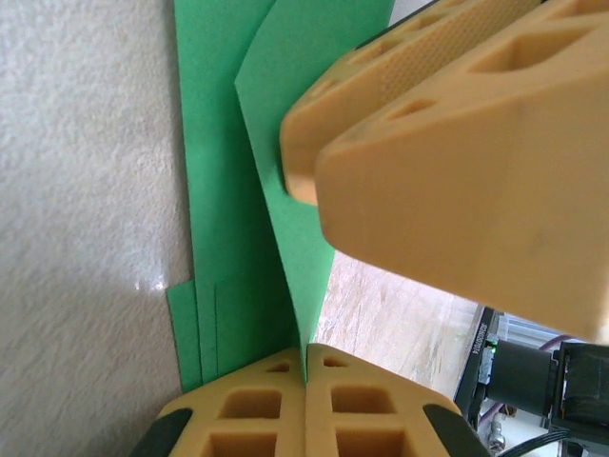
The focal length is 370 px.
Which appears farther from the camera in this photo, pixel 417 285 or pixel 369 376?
pixel 417 285

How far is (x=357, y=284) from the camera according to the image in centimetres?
13.1

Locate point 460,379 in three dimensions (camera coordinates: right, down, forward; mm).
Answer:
(153, 147, 353)

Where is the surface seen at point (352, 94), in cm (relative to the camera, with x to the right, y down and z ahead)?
(0.9, -2.3, 6.5)

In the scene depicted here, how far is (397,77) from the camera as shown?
0.215 ft

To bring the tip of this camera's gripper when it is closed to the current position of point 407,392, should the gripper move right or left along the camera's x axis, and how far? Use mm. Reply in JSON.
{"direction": "right", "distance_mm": 19}

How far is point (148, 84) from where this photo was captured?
0.058 m

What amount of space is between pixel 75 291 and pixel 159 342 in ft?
0.061

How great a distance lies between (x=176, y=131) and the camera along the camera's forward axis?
6.3 centimetres

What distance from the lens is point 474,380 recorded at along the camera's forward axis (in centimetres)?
36.3

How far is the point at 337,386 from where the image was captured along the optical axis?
2.80 inches

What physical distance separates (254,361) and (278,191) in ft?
0.131

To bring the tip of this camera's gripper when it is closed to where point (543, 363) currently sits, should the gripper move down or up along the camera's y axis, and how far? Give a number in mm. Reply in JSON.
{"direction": "down", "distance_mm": 98}

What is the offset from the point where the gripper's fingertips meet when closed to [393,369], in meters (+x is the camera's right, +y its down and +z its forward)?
(0.044, 0.035, 0.083)

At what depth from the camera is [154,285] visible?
0.209 feet

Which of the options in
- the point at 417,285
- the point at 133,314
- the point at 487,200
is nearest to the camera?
the point at 487,200

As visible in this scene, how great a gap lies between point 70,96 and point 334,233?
4.0 cm

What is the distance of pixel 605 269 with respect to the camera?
3.9 centimetres

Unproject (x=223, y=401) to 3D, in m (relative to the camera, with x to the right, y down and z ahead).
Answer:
(-0.014, 0.032, 0.067)

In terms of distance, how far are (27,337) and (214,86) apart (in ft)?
0.157

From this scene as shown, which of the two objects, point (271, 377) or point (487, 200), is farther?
point (271, 377)

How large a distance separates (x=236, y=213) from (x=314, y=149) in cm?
2.0

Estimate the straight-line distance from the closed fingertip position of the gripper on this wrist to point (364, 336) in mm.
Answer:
55

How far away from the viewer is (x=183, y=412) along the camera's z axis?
2.47 inches

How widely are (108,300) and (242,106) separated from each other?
4.0 centimetres

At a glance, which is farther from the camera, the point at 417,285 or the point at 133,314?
the point at 417,285

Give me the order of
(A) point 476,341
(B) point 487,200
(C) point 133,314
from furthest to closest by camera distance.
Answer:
(A) point 476,341 > (C) point 133,314 > (B) point 487,200
